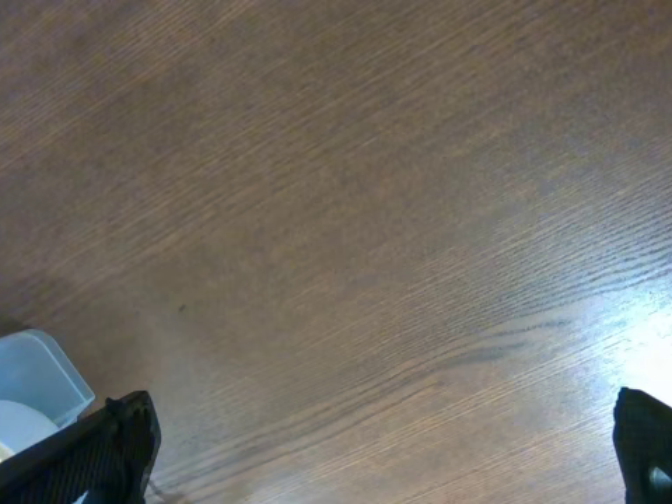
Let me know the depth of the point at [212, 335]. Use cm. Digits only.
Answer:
32.8
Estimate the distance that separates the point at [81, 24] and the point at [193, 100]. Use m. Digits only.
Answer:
0.083
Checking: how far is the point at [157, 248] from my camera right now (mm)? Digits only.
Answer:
320
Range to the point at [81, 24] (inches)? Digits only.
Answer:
11.7
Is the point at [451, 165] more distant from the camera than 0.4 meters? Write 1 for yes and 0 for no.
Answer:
0
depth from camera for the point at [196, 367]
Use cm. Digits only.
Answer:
33.5
